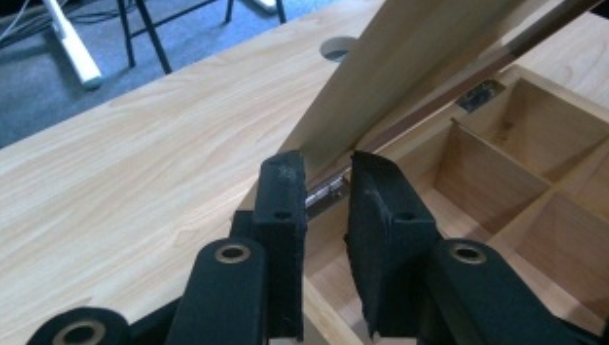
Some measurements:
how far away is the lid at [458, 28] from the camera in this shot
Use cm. About 7.2 centimeters
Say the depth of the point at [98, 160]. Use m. About 0.359 meters
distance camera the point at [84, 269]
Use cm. About 29.1 centimeters
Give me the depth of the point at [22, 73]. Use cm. About 151.7 centimeters
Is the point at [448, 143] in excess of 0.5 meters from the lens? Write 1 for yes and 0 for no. 0
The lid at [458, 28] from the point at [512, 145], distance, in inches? About 11.2 inches
